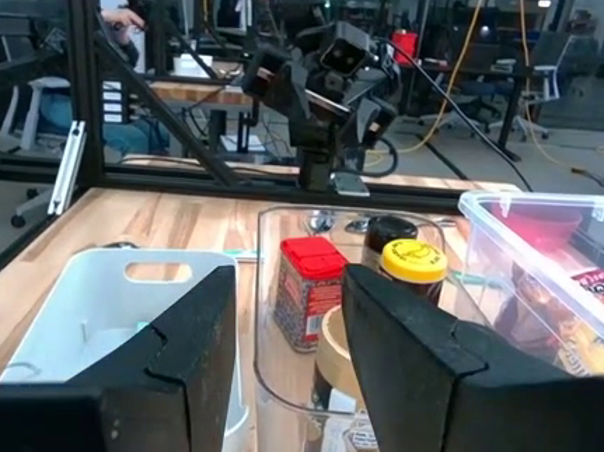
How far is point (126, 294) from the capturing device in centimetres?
40.3

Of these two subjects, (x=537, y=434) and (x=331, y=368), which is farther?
(x=331, y=368)

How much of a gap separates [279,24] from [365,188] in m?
0.298

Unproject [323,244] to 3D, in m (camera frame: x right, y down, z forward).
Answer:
(0.018, 0.017, 0.430)

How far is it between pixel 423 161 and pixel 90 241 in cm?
344.7

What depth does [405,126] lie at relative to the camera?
4499 mm

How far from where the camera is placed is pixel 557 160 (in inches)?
156.80

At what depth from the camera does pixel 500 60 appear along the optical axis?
3.941 meters

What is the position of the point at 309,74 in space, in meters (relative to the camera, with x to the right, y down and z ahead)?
(0.007, -0.177, 0.537)

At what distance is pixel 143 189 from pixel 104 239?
0.176 m

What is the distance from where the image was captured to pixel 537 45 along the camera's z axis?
152.74 inches

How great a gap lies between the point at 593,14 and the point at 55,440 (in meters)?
5.292

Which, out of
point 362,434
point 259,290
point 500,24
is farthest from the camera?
point 500,24

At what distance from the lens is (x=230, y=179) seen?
0.727 m

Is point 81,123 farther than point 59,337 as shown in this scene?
Yes

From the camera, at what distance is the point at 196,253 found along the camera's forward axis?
39.9 centimetres

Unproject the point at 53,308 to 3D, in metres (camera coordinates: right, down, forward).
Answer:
(-0.182, 0.061, 0.320)

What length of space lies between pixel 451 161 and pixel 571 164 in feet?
3.219

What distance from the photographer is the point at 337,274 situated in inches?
15.41

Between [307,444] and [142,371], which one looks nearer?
[142,371]

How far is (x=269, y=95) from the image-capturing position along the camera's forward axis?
0.521 metres

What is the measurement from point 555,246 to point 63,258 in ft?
1.660

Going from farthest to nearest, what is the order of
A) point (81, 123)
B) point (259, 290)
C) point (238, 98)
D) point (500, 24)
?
point (500, 24), point (238, 98), point (81, 123), point (259, 290)
